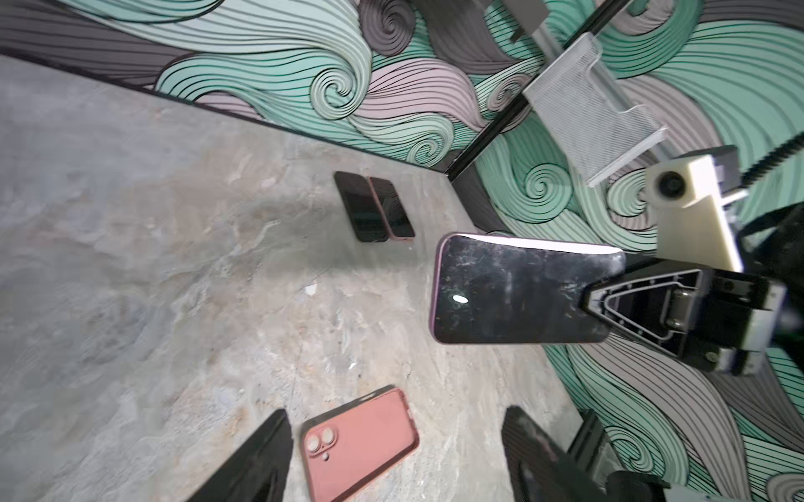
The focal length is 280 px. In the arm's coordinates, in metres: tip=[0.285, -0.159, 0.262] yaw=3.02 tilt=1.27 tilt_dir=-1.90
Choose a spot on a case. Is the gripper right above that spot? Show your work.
Case: at (361, 444)
Going straight down, the gripper lands at: (231, 493)
Gap right in the picture: about 0.126 m
Gap up in the picture: about 0.049 m
Picture right, in the arm's axes = (cos(yaw), sin(yaw)) = (cos(3.02), sin(3.02)) = (-0.993, 0.121)
Picture up, in the arm's axes = (-sin(yaw), cos(yaw)) = (-0.121, -0.993)
Move = gap right * picture right + gap up * picture up = 0.126 * (-0.993, 0.121) + 0.049 * (-0.121, -0.993) = (-0.131, -0.033) m
Goal = tip + move = (0.285, -0.159) + (-0.131, -0.033) = (0.154, -0.192) m
Length of the move = sqrt((-0.131)^2 + (-0.033)^2) = 0.135 m
Lined up (within 0.02 m)? 0.135 >= 0.02, so no
